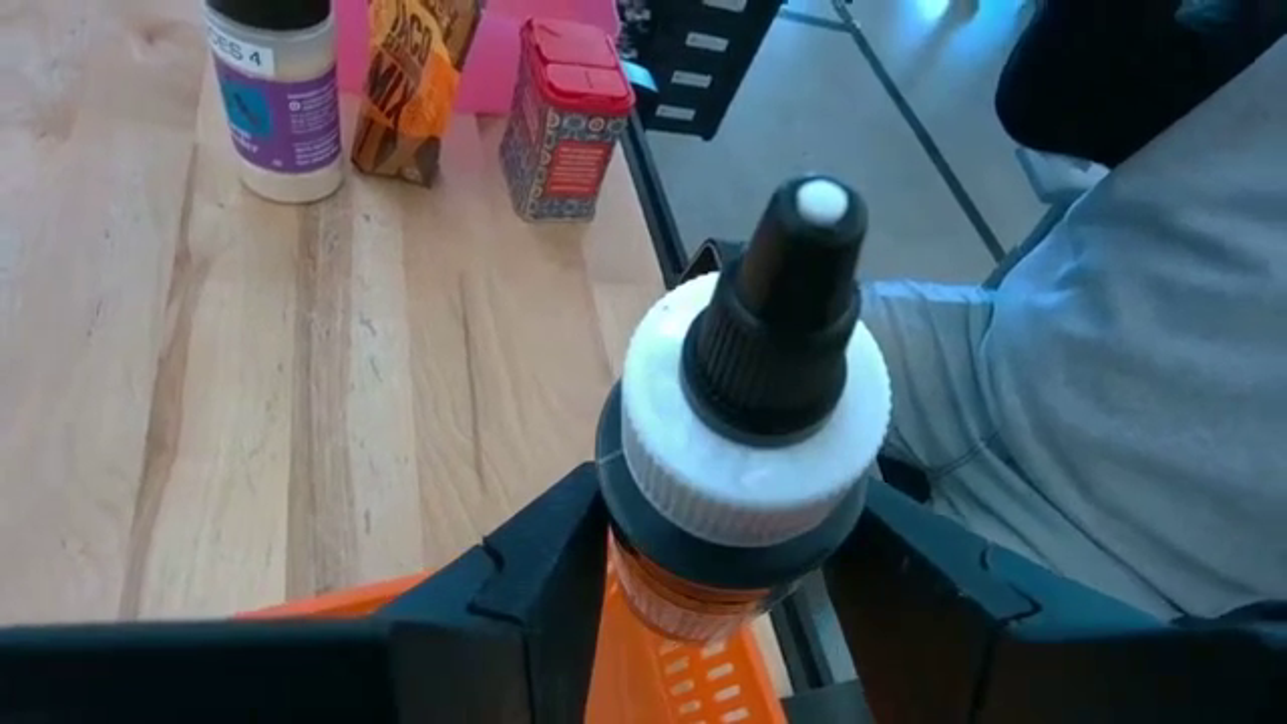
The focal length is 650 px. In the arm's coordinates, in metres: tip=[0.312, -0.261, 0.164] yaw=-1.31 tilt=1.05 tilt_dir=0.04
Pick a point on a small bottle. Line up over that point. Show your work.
Small bottle: at (747, 393)
Where the gripper would land: (708, 482)
Gap right in the image ≈ -0.015 m (measured parallel to the ground, though from here the point appears right of the landing spot)
Gap up in the image ≈ -0.013 m (measured parallel to the ground, though from here the point appears above the landing spot)
Image right, in the arm's axes = (cos(yaw), sin(yaw)) = (cos(-1.31), sin(-1.31)) = (0.258, -0.966)
Image up, in the arm's axes = (-sin(yaw), cos(yaw)) = (0.966, 0.258)
Move = gap right × image right + gap up × image up = -0.015 × (0.258, -0.966) + (-0.013) × (0.966, 0.258) = (-0.016, 0.011) m
Target = tip + move = (0.312, -0.261) + (-0.016, 0.011) = (0.296, -0.250) m
Distance to move = √((-0.016)² + 0.011²) = 0.019 m
Lined up before the move (within 0.02 m)? 0.019 < 0.02, so yes
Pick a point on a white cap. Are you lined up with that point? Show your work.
White cap: at (664, 483)
Where the gripper would land: (708, 482)
Gap right in the image ≈ -0.019 m
Gap up in the image ≈ -0.017 m
Image right, in the arm's axes = (cos(yaw), sin(yaw)) = (cos(-1.31), sin(-1.31)) = (0.258, -0.966)
Image up, in the arm's axes = (-sin(yaw), cos(yaw)) = (0.966, 0.258)
Move = gap right × image right + gap up × image up = -0.019 × (0.258, -0.966) + (-0.017) × (0.966, 0.258) = (-0.021, 0.014) m
Target = tip + move = (0.312, -0.261) + (-0.021, 0.014) = (0.291, -0.247) m
Distance to move = √((-0.021)² + 0.014²) = 0.025 m
Lined up (within 0.02 m)? 0.025 ≥ 0.02, so no
